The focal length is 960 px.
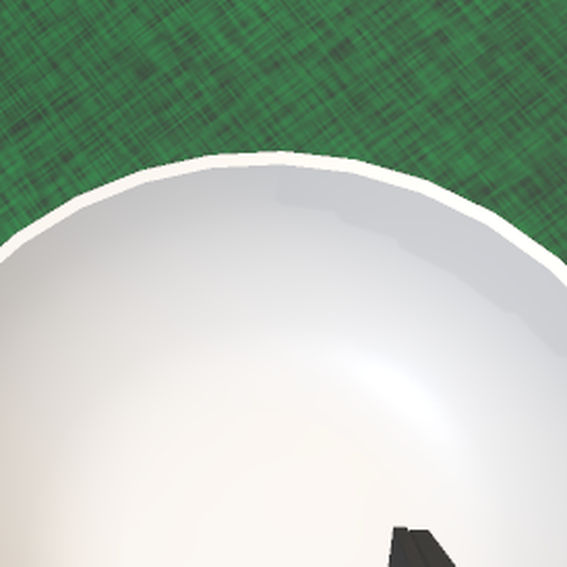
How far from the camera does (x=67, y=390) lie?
242 mm

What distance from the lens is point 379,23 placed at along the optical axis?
0.280 metres

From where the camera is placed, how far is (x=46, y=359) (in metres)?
0.236

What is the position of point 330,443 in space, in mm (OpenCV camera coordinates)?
(12, 42, 250)

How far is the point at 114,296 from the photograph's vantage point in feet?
0.779

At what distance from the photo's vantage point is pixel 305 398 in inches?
9.93

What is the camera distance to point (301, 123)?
27.5cm

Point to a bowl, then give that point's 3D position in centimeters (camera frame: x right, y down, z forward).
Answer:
(220,545), at (-1.6, 6.8, 24.5)

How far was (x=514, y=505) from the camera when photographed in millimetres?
235

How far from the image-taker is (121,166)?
0.898ft
